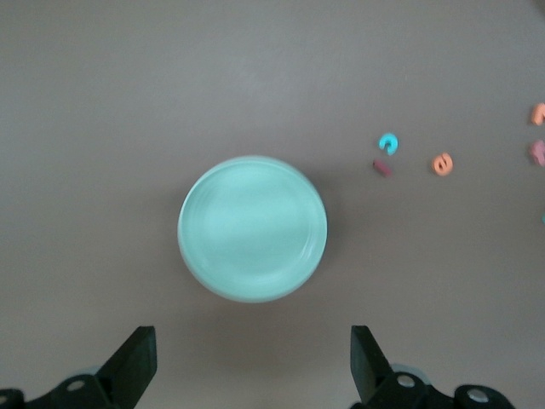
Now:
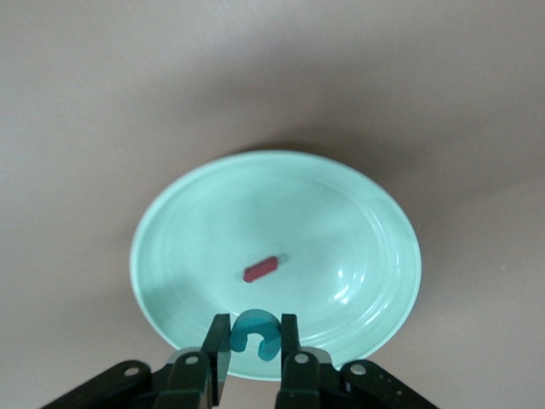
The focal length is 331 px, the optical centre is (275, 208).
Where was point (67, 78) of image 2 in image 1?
[188, 107]
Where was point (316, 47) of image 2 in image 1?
[298, 125]
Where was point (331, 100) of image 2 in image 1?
[300, 148]
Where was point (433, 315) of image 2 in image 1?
[331, 280]
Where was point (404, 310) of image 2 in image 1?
[314, 262]
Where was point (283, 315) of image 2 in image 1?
on the gripper
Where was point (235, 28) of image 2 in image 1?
[267, 109]
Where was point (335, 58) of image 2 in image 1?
[305, 131]
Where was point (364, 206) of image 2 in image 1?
[304, 200]
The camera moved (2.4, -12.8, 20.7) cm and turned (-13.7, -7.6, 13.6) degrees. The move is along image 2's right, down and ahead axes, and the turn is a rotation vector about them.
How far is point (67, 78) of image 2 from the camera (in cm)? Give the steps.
Same point in image 1: (188, 107)
Lens distortion: small
With the camera's turn undone = (188, 107) rotated by (13.7, 7.6, -13.6) degrees = (195, 38)
Shift in x = 195 − 67 = 128 px
Pixels from centre = 195 − 275 = -80 px
Depth = (focal length × move right − pixels from centre × move ahead) / shift = (331 × 2.4 − (-80) × 20.7) / 128 = (794.4 − (-1656)) / 128 = 2450.4 / 128 = 19.1 cm
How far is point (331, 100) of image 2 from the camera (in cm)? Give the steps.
Same point in image 1: (300, 148)
Lens distortion: small
With the camera's turn undone = (300, 148) rotated by (13.7, 7.6, -13.6) degrees = (322, 49)
Shift in y = 49 − 100 = -51 px
Pixels from centre = 49 − 208 = -159 px
Depth = (focal length × move down − pixels from centre × move ahead) / shift = (331 × (-12.8) − (-159) × 20.7) / (-51) = (-4236.8 − (-3291.3)) / (-51) = -945.5 / (-51) = 18.5 cm
